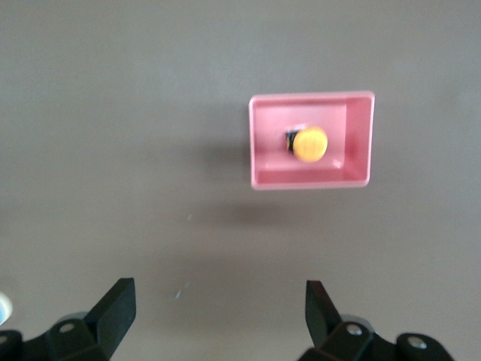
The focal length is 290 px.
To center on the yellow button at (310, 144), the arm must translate right.
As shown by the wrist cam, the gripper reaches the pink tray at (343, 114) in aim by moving up.
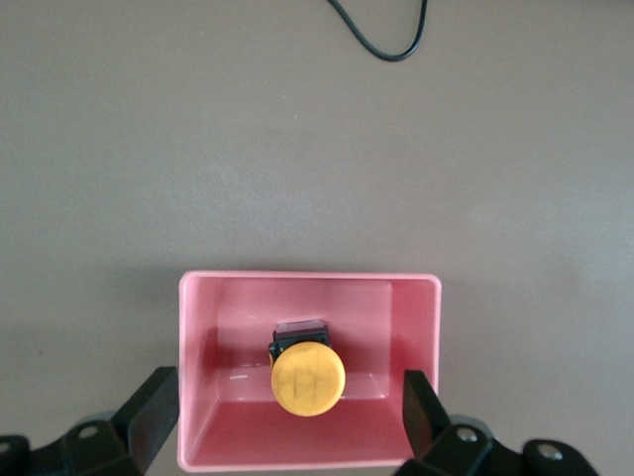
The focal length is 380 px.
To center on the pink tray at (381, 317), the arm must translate right.
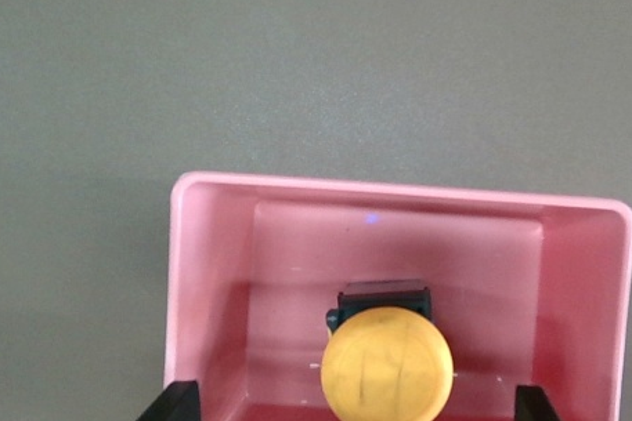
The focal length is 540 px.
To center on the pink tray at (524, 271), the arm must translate right.
